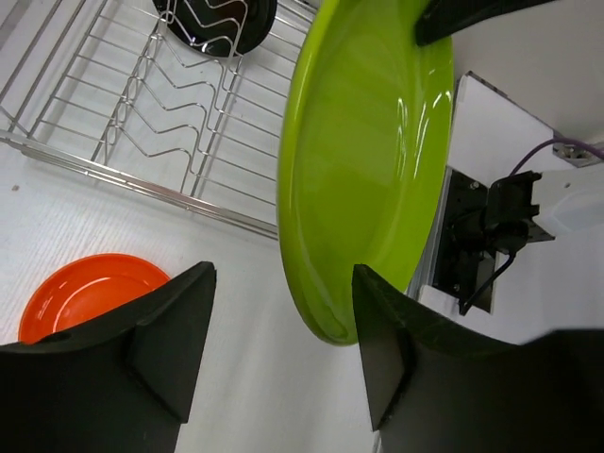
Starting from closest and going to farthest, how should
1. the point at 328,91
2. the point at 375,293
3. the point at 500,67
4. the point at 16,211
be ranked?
the point at 375,293 → the point at 328,91 → the point at 16,211 → the point at 500,67

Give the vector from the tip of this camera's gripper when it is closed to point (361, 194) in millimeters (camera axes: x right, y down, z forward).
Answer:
(38, -34, 31)

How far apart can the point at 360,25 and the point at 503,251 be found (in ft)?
1.427

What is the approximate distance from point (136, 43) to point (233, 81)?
0.126 m

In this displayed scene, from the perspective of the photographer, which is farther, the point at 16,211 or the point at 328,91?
the point at 16,211

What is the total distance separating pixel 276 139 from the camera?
0.497 m

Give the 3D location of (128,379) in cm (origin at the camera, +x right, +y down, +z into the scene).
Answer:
(-3.4, 3.1, 7.6)

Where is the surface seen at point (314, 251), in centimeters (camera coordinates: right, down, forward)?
(0.8, 0.9, 15.6)

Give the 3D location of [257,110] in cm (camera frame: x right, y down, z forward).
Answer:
(-5.1, -16.0, 49.7)

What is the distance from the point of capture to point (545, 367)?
37mm

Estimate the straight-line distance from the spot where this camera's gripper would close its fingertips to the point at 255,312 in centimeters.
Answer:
30.0

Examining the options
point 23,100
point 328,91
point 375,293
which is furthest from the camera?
point 23,100

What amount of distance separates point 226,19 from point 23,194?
0.979 ft

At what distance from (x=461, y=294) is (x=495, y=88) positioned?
15.73 inches

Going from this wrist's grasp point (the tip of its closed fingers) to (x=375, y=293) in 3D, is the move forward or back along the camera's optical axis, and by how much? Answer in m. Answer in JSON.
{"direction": "back", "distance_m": 0.042}

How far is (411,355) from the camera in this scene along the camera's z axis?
69mm

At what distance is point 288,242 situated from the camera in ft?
0.377

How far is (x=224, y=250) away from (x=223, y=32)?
267 millimetres

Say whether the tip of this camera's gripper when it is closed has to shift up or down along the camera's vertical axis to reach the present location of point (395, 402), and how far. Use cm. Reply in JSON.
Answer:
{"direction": "down", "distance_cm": 2.1}

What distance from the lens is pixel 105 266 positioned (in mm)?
381

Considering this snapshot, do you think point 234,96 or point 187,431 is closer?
point 187,431

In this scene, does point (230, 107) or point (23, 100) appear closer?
point (23, 100)

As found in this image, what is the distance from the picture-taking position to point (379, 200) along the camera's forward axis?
193 mm

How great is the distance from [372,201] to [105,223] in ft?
1.063

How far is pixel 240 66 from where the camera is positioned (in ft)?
1.635

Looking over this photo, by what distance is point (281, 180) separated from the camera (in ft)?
0.359

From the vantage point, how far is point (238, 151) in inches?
18.65
